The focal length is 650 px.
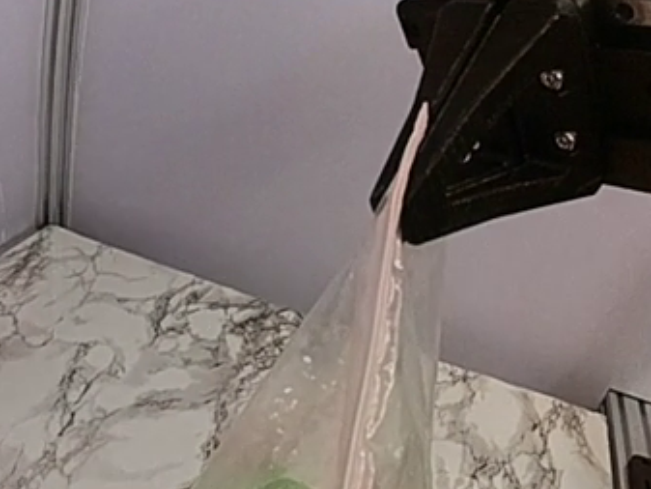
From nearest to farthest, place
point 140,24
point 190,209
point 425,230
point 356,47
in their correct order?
point 425,230 < point 356,47 < point 140,24 < point 190,209

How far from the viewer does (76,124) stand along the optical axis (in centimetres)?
75.6

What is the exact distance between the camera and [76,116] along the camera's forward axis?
2.466 feet

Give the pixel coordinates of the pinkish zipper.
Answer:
[364,424]

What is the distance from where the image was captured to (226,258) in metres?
0.77

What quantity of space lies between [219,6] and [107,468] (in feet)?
1.54

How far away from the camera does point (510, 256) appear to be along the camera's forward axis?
2.224 feet

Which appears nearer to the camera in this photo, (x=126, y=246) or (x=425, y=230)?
(x=425, y=230)

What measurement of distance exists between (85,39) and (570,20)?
66.9 centimetres

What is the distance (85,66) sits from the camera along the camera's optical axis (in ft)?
2.38

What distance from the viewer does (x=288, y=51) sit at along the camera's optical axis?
658 mm

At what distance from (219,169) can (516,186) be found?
574mm

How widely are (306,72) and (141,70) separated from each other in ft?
0.64

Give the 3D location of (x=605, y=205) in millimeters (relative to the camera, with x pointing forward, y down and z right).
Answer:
(630, -42, 288)

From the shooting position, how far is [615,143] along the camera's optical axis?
192mm

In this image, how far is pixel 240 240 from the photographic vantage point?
2.485ft

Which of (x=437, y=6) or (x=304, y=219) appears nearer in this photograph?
(x=437, y=6)

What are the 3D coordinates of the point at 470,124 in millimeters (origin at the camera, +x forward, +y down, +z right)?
(170, -32, 39)
